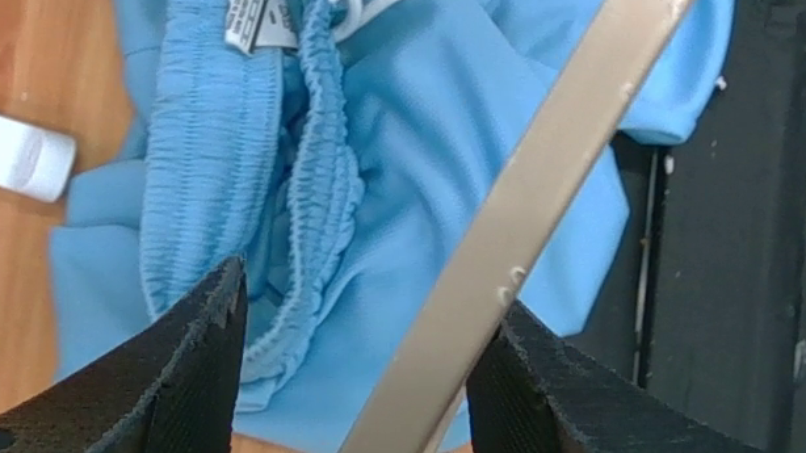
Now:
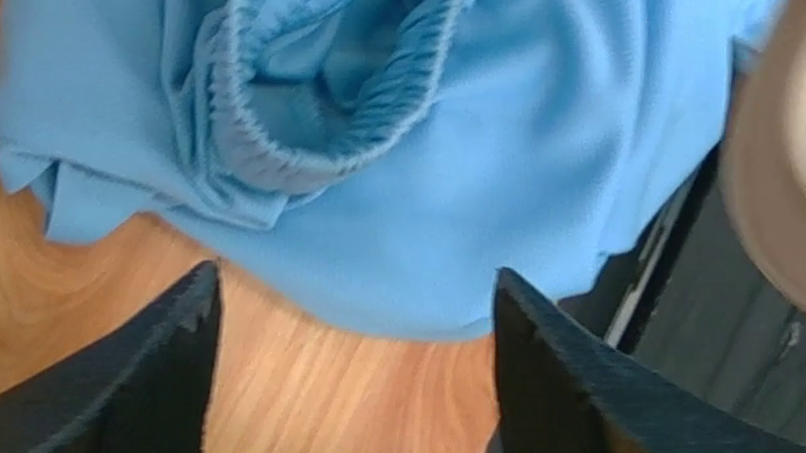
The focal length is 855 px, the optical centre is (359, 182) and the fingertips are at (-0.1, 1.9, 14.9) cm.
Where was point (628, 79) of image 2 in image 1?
[480, 209]
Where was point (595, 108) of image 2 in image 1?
[463, 241]
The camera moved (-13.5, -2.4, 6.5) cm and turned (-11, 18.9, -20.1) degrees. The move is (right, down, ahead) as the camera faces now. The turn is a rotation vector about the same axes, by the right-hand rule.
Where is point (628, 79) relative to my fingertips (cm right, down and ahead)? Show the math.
Match in image 1: (480, 209)
Lens distortion: small
Without the rotation = (480, 209) rotated by (11, -18.9, 20.1) degrees = (212, 36)
Parallax in x = 212 - 628 = -416 px
Pixels from centre = 212 - 359 = -147 px
Depth = (focal length × move right - pixels from centre × move ahead) / parallax = (855 × (-13.5) - (-147) × 6.5) / (-416) = (-11542.5 - (-955.5)) / (-416) = -10587 / (-416) = 25.4 cm
Right of the camera = (x - centre x) × depth / focal length = (628 - 359) × 25.4 / 855 = 8.0 cm
Down from the camera = (y - centre y) × depth / focal length = (79 - 182) × 25.4 / 855 = -3.1 cm
From the fingertips = (right, down, depth) - fingertips = (8.0, -3.1, 25.4) - (-0.1, 1.9, 14.9) = (8.1, -5.0, 10.5) cm
Between the fingers? no
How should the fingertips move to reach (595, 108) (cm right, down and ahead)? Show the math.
Match in image 1: (463, 241)
Lens distortion: small
Without the rotation = (463, 241) rotated by (11, -18.9, 20.1) degrees = (185, 60)
Parallax in x = 185 - 595 = -410 px
Pixels from centre = 185 - 359 = -174 px
Depth = (focal length × move right - pixels from centre × move ahead) / parallax = (855 × (-13.5) - (-174) × 6.5) / (-410) = (-11542.5 - (-1131)) / (-410) = -10411.5 / (-410) = 25.4 cm
Right of the camera = (x - centre x) × depth / focal length = (595 - 359) × 25.4 / 855 = 7.0 cm
Down from the camera = (y - centre y) × depth / focal length = (108 - 182) × 25.4 / 855 = -2.2 cm
From the fingertips = (right, down, depth) - fingertips = (7.0, -2.2, 25.4) - (-0.1, 1.9, 14.9) = (7.1, -4.1, 10.5) cm
Between the fingers? no
